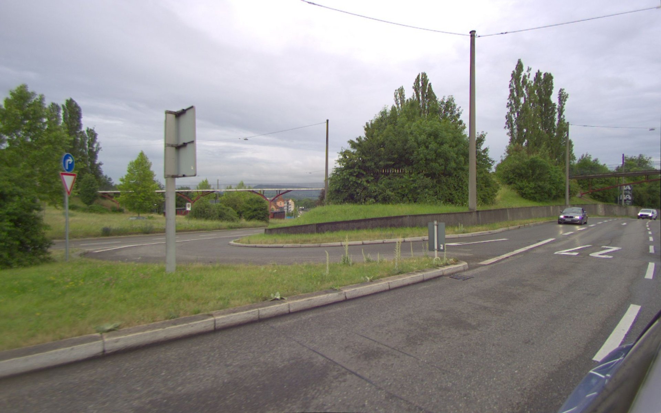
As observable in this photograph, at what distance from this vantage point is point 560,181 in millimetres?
40590

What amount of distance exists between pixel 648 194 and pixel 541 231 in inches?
3099

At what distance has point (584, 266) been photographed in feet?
28.9

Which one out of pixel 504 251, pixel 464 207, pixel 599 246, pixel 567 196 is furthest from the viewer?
pixel 567 196

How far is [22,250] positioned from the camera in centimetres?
1007

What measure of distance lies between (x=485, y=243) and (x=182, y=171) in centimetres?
1185

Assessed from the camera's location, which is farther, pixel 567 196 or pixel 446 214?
pixel 567 196

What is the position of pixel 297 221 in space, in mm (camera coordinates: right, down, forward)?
(-1870, 1177, 22338)

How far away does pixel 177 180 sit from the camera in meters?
8.29

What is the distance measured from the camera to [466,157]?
88.3 feet

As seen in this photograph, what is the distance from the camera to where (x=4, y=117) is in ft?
79.4

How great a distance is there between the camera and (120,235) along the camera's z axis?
2877cm

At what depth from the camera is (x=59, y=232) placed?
24.8 m

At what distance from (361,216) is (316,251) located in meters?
6.36

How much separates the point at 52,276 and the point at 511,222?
80.7 ft

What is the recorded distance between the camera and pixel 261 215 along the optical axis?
60.5 meters

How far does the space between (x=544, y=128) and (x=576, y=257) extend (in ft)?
219

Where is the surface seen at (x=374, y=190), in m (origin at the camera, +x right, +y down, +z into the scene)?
(3.80, -0.88, 26.95)

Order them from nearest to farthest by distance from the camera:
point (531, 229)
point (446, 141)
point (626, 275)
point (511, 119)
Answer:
1. point (626, 275)
2. point (531, 229)
3. point (446, 141)
4. point (511, 119)

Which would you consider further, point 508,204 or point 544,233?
point 508,204

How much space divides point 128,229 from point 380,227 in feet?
77.7

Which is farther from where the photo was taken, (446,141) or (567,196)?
(567,196)

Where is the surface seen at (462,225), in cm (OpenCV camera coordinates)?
(787, 130, 1968)
